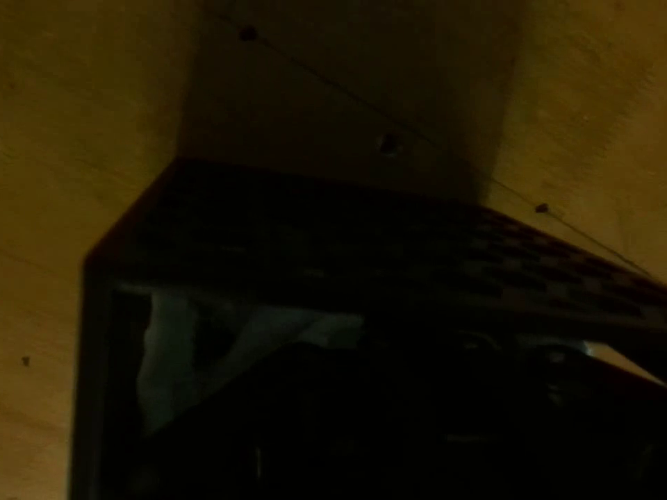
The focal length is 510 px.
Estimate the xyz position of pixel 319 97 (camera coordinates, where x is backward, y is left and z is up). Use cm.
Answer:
(-20.3, 0.6, 6.1)

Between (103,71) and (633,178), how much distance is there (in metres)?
0.230

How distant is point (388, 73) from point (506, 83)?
0.165ft

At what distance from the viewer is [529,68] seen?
0.214 m

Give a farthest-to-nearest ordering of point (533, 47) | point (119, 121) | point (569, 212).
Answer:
1. point (569, 212)
2. point (533, 47)
3. point (119, 121)

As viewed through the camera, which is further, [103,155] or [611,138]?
[611,138]

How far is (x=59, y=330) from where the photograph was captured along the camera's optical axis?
211 millimetres

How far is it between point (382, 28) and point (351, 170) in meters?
0.056

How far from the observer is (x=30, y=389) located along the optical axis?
0.708ft

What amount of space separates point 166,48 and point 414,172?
0.361ft

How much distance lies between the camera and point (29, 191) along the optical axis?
19.3cm

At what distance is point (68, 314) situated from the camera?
0.687ft

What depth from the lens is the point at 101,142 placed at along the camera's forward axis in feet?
0.632

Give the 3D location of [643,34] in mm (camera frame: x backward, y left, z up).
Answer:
(-218, -127, 89)

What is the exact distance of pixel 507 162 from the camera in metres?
0.225

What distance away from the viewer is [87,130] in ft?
0.625

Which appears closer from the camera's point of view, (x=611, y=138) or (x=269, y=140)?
(x=269, y=140)

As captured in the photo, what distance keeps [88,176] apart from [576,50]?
20.3 centimetres

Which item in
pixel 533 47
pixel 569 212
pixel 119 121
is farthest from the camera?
pixel 569 212

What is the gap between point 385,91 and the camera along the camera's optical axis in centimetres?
20.6

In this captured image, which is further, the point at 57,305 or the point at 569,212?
the point at 569,212

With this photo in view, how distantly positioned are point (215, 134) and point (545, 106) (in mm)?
138

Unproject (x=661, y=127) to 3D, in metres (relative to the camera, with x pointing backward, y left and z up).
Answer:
(-0.234, -0.144, 0.054)
